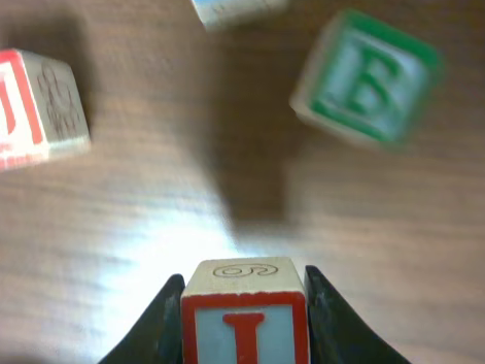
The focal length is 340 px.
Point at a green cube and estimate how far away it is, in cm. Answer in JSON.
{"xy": [370, 76], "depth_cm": 9.6}
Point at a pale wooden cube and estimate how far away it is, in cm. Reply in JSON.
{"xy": [223, 8], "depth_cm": 11.0}
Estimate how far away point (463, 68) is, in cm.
12.4
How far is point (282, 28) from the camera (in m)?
0.123
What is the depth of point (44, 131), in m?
0.103
